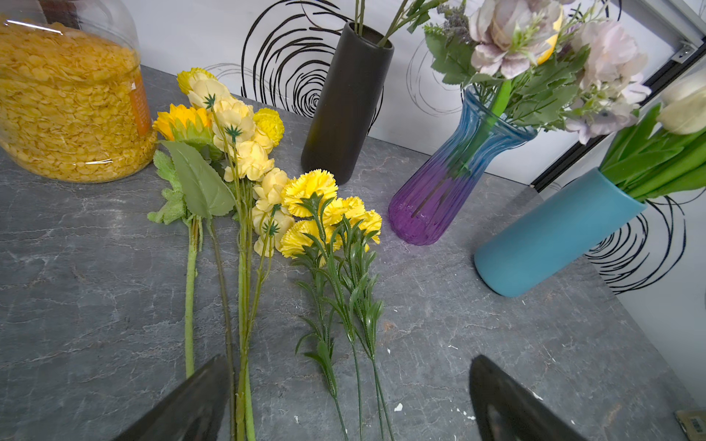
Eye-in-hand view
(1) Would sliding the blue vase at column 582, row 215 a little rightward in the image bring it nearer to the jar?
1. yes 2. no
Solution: 2
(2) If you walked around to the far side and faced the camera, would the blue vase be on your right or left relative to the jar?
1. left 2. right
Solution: 1
